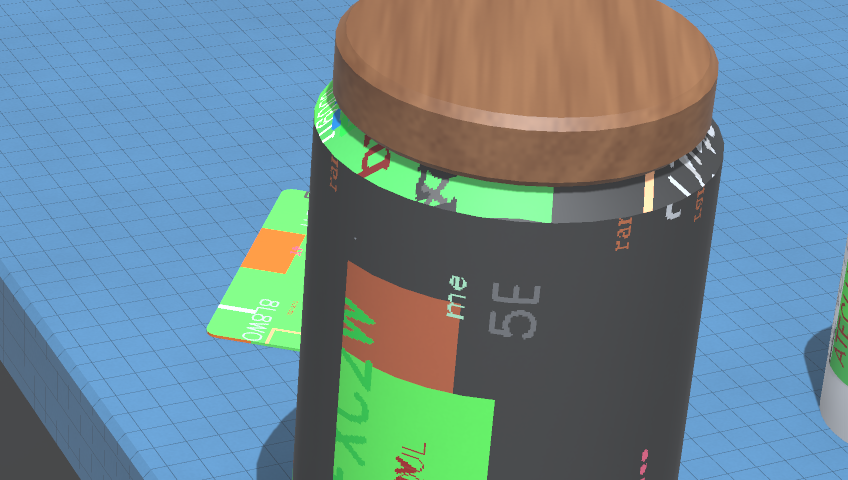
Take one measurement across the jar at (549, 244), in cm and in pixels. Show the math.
True size ≈ 8.3 cm
Edge pixels: (307, 229), (709, 254)
Apparent size = √((709 − 307)² + (254 − 229)²) = 403 px
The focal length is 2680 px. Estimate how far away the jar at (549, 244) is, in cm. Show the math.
Depth = focal length × true size ÷ apparent size = 2680 × 8.3 ÷ 403 = 55.2 cm
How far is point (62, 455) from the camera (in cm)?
107.5
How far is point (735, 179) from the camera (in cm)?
79.3
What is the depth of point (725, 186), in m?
0.789
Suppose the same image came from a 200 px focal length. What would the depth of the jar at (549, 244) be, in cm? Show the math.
Depth = focal length × true size ÷ apparent size = 200 × 8.3 ÷ 403 = 4.1 cm
